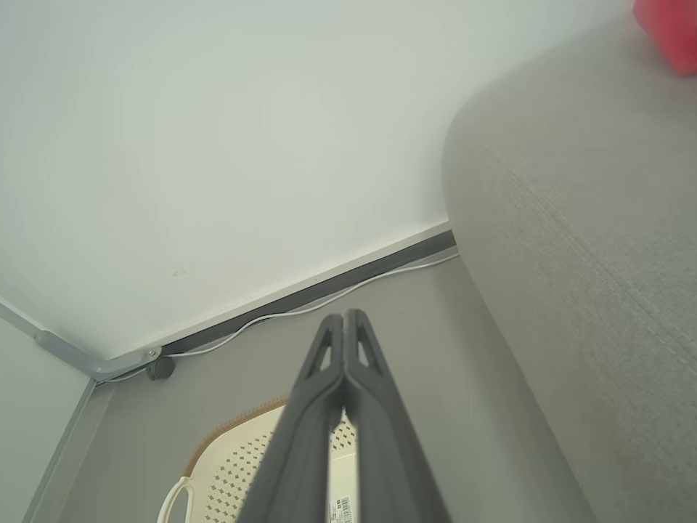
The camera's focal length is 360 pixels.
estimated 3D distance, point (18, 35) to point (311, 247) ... 55.1 cm
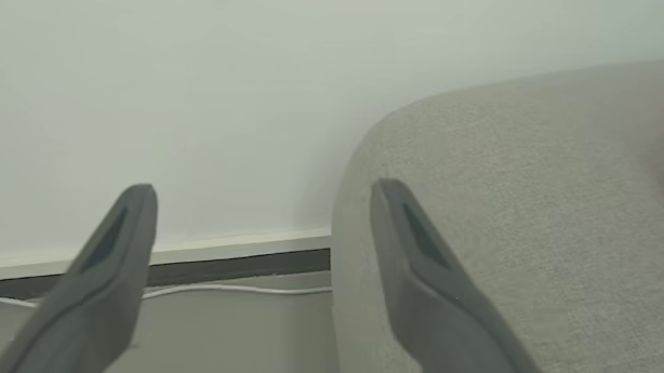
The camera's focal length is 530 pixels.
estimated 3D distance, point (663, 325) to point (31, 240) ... 67.8 cm
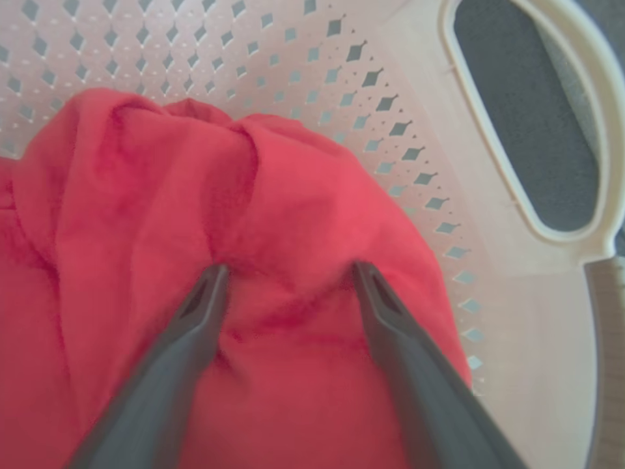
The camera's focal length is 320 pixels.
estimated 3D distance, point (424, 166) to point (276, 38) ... 8.1 cm
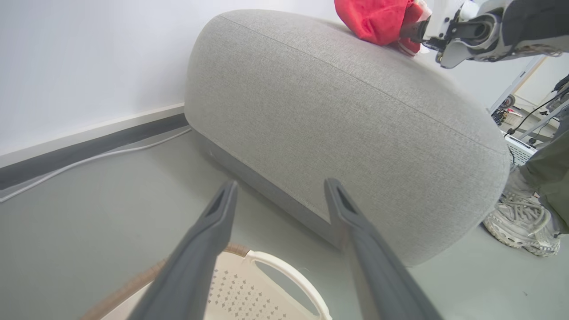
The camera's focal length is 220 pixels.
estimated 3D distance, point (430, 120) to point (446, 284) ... 42.8 cm
